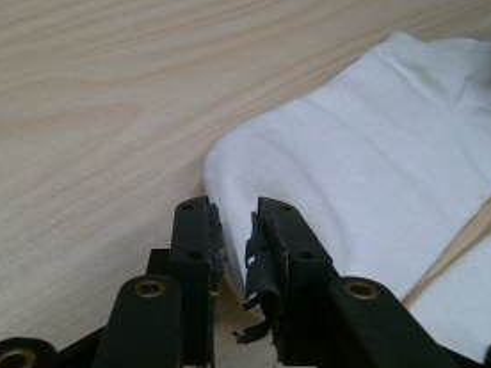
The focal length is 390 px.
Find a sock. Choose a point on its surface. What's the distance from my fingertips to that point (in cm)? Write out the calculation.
Where the fingertips would meet: pixel (234, 237), depth ~ 11.4 cm
Sock: pixel (385, 153), depth ~ 15.8 cm
Ahead = object depth - fingertip depth = 15.8 - 11.4 = 4.4 cm
Right of the fingertips ~ 6.6 cm
Down from the fingertips ~ -3.1 cm
Total distance = sqrt(ahead**2 + right**2 + down**2) = sqrt(4.4**2 + 6.6**2 + (-3.1)**2) = 8.5 cm
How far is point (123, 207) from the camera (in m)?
0.13
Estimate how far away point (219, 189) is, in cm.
11.4
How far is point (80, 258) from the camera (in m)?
0.12
